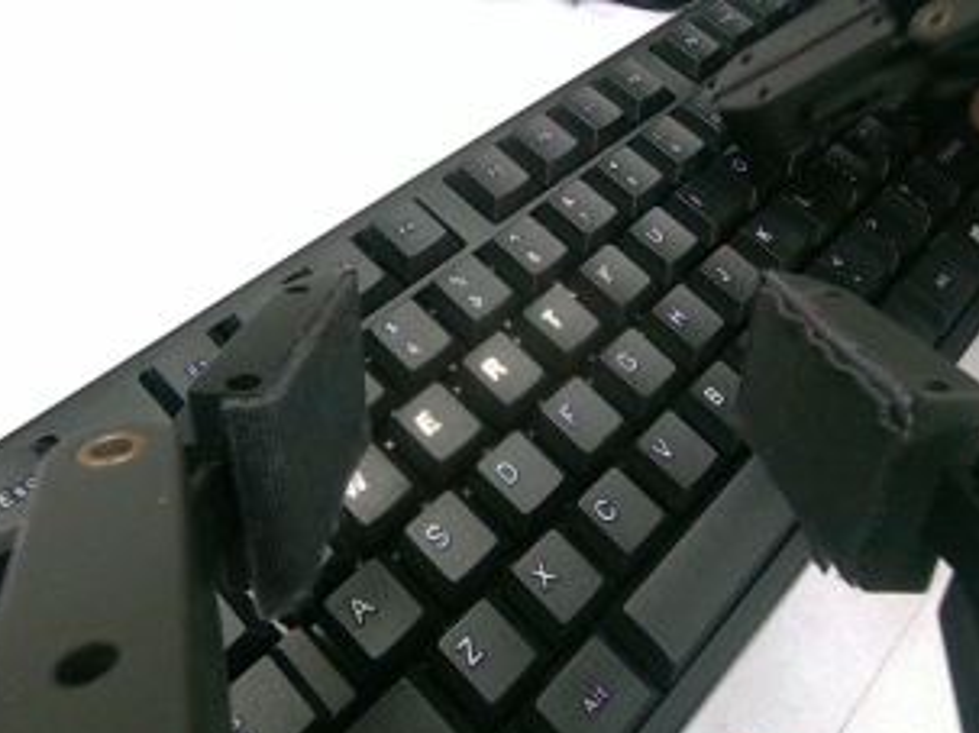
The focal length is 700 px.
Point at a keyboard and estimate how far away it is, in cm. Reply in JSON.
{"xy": [570, 557], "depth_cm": 13.4}
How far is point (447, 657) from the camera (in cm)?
12.2
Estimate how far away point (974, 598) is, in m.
0.067
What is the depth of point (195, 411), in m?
0.076
